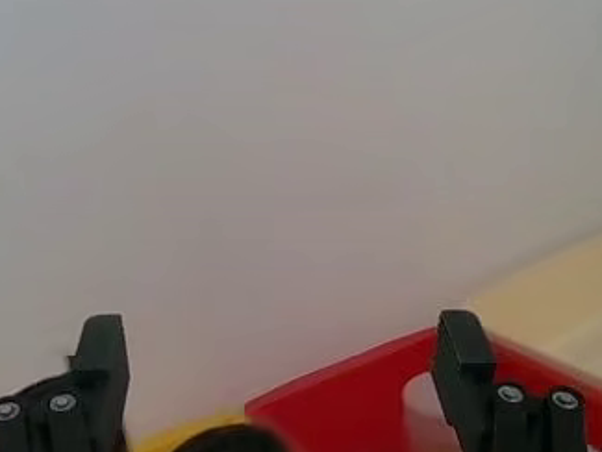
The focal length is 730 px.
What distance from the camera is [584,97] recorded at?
67.3 cm

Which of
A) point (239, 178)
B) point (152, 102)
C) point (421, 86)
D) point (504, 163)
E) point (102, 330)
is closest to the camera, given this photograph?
point (102, 330)

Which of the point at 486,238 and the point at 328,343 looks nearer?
the point at 328,343

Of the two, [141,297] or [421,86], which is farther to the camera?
[421,86]

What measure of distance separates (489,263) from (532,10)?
0.215 m

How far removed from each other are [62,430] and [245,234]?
0.383m

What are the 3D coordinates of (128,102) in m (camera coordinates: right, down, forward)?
(-0.108, -0.076, 0.459)

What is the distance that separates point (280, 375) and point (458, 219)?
20.0 cm

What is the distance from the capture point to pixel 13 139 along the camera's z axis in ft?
1.407

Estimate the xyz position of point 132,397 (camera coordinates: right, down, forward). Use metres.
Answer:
(-0.118, 0.120, 0.501)

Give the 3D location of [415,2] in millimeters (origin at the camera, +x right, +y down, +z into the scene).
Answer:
(84, -164, 555)

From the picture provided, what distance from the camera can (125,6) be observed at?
0.445m

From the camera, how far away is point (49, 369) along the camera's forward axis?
1.533ft

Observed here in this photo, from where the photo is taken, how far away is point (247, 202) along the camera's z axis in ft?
1.691

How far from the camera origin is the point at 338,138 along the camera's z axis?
1.784ft

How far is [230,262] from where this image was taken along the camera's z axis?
1.701 feet

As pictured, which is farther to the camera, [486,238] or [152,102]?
[486,238]

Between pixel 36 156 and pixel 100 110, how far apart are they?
48 mm

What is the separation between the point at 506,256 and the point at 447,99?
0.163 m

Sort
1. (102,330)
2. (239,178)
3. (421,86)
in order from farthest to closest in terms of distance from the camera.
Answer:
1. (421,86)
2. (239,178)
3. (102,330)

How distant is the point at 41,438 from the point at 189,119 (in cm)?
35.9

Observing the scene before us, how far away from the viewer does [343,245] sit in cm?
56.6

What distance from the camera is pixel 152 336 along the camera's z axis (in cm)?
49.9
